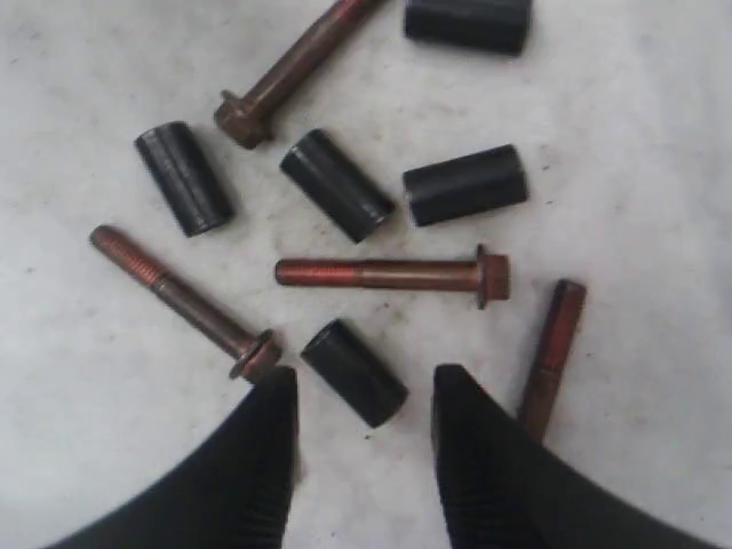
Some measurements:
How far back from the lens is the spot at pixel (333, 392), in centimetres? 19.7
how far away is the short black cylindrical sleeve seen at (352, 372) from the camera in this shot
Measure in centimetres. 17.9
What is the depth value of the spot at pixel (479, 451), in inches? 3.3
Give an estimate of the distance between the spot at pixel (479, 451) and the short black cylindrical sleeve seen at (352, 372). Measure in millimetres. 98
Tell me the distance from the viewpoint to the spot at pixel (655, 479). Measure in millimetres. 188
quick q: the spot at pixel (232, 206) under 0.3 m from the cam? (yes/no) Yes.
